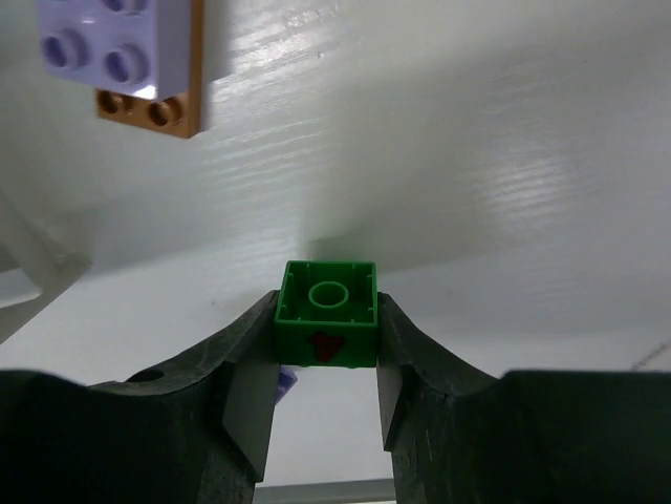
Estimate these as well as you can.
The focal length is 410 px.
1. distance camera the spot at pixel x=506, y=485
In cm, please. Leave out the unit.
3.5
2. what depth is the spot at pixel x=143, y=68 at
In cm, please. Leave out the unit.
10.2
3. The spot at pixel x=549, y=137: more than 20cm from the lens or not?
No.
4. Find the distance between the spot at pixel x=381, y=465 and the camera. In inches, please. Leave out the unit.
8.8
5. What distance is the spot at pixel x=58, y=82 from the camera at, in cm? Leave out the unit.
13.4
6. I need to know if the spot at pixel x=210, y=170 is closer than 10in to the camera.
Yes.
